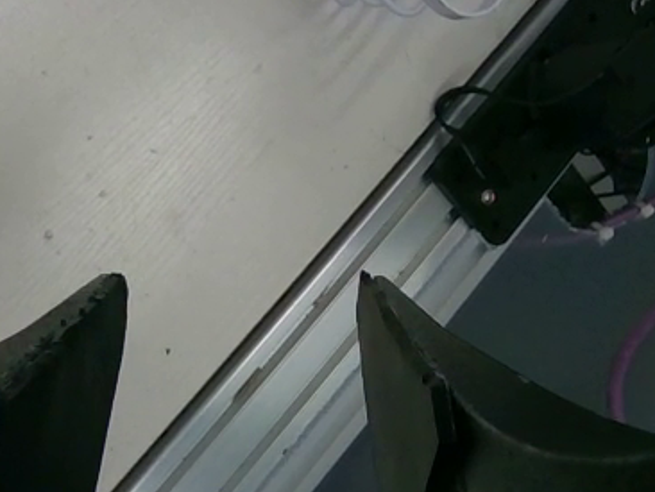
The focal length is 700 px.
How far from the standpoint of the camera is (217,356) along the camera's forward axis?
1.236 ft

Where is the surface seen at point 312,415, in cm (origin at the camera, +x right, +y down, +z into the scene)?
(-0.9, 9.7, 40.7)

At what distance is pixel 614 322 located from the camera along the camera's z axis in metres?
0.51

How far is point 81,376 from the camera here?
0.367 ft

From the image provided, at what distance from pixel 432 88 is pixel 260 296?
0.16m

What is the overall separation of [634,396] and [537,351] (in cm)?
10.7

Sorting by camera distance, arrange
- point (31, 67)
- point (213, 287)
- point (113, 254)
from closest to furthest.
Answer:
1. point (31, 67)
2. point (113, 254)
3. point (213, 287)

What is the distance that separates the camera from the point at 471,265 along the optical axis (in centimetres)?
44.4

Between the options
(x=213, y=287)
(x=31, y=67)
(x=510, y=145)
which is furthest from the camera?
(x=510, y=145)

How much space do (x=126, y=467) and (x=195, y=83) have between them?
0.20 m

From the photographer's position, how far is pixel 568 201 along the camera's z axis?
46.7cm

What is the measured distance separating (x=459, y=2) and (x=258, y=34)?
0.13 m

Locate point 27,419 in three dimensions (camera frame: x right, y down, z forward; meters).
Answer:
(-0.038, 0.022, 0.087)

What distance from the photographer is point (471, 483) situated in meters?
0.08

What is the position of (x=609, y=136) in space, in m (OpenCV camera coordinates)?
(0.150, -0.059, 0.381)

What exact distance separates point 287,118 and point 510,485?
32.2 centimetres

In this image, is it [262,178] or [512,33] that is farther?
[512,33]

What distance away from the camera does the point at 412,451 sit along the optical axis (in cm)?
9.9

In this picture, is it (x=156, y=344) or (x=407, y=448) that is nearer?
(x=407, y=448)

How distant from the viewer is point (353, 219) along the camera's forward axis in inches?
16.02

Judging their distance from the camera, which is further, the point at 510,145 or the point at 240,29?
the point at 510,145

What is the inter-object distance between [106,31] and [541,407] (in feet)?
0.98

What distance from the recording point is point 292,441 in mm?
403
